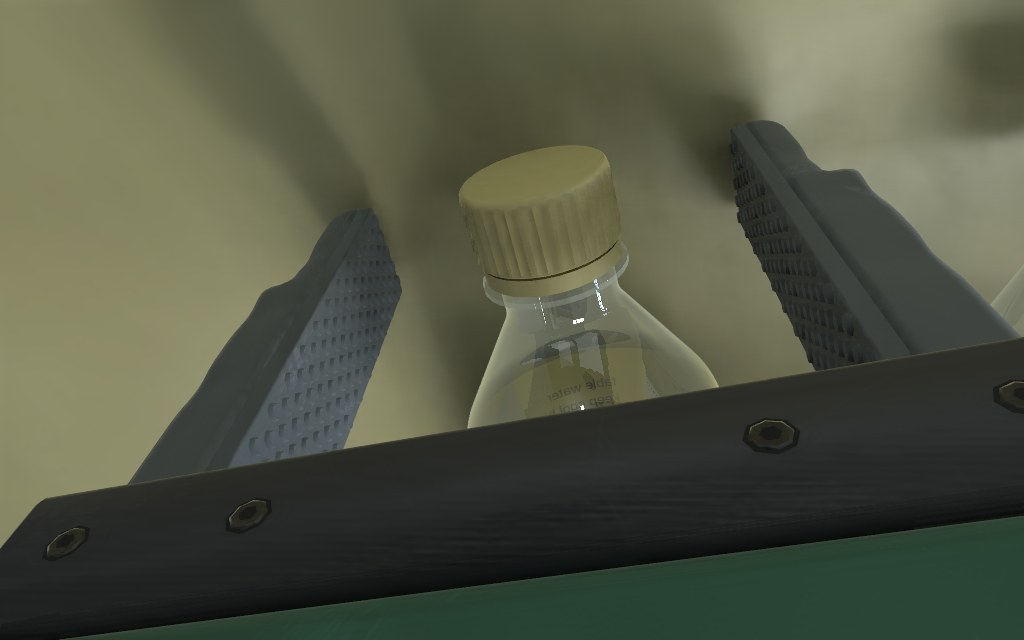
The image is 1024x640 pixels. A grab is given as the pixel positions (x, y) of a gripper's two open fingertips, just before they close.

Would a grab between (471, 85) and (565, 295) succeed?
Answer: Yes

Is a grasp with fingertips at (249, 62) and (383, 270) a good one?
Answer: No

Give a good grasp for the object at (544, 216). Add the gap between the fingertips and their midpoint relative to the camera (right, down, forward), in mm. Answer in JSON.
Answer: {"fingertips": [[405, 137], [663, 253]], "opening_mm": 64, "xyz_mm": [6, -28, 172]}

